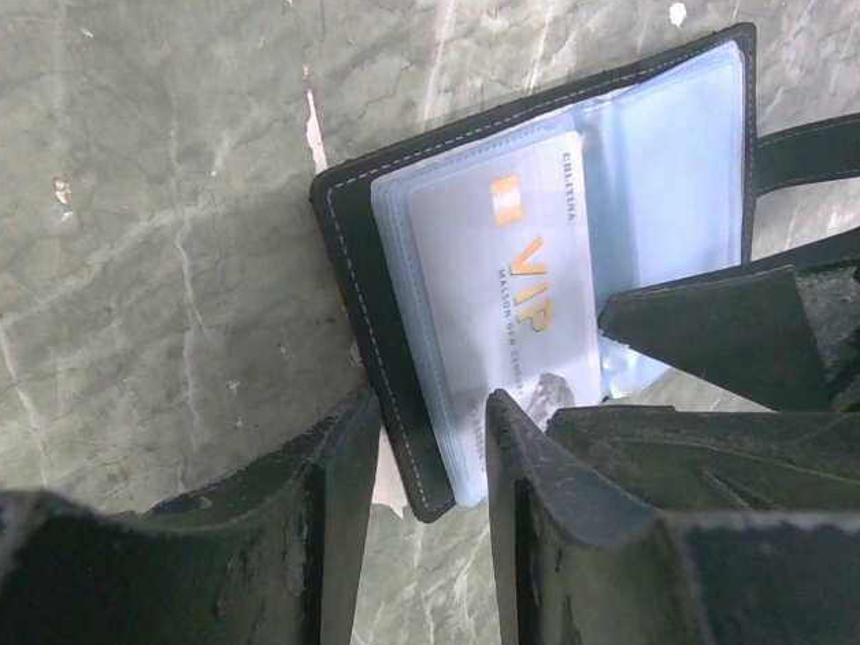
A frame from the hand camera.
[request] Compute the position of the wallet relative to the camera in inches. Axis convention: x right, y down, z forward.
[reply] (1.8, -1.8, 6.4)
